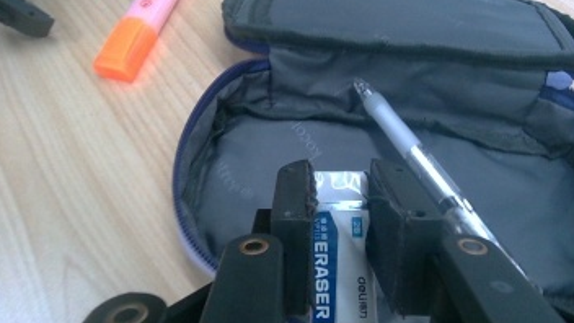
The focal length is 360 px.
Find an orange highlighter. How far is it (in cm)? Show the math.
Location: (118, 61)
Edges: (126, 13), (158, 32)
Apparent size = √((158 − 126)² + (32 − 13)²) = 37 px
Real size ≈ 2.3 cm
Depth = focal length × real size / apparent size = 360 × 2.3 / 37 = 22.4 cm
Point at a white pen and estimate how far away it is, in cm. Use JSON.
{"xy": [463, 222], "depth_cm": 16.2}
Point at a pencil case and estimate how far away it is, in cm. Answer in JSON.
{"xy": [473, 57], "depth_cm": 18.8}
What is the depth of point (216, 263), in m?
0.139
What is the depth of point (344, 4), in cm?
22.5
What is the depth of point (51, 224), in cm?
18.3
